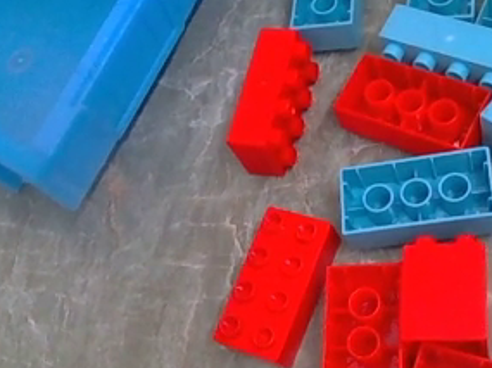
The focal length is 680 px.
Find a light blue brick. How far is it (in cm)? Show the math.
Location: (439, 196)
Edge pixels: (412, 157), (421, 234)
Size in the image = sqrt((421 - 412)^2 + (234 - 157)^2) = 78 px
Physical size: about 3.4 cm
Distance from the camera = focal length * physical size / size in the image = 680 * 3.4 / 78 = 29.6 cm
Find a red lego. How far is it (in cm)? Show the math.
Location: (270, 308)
Edge pixels: (251, 354), (306, 216)
Size in the image = sqrt((306 - 251)^2 + (354 - 216)^2) = 149 px
Physical size: about 6.3 cm
Distance from the camera = focal length * physical size / size in the image = 680 * 6.3 / 149 = 28.8 cm
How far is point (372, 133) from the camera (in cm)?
31.4
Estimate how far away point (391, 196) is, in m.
0.282
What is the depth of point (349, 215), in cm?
28.9
